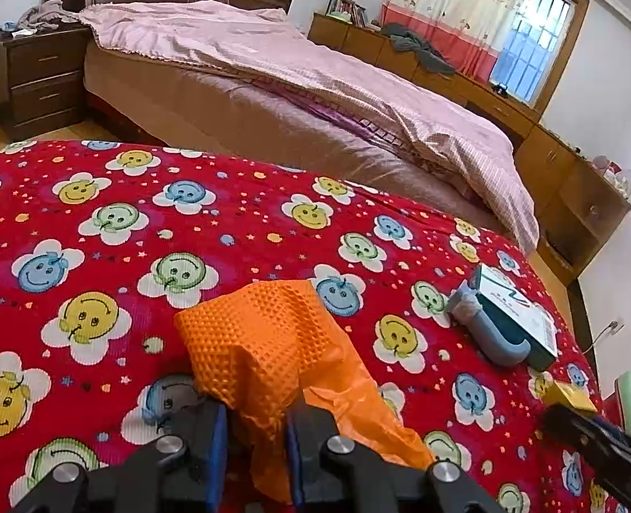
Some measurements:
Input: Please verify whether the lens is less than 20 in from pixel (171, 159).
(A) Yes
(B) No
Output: (A)
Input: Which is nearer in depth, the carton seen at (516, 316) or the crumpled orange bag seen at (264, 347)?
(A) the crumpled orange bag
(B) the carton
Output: (A)
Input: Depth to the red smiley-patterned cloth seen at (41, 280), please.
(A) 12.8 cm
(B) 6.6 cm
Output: (A)
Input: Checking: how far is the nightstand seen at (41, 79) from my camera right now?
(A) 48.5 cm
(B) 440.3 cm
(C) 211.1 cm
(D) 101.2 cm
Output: (D)
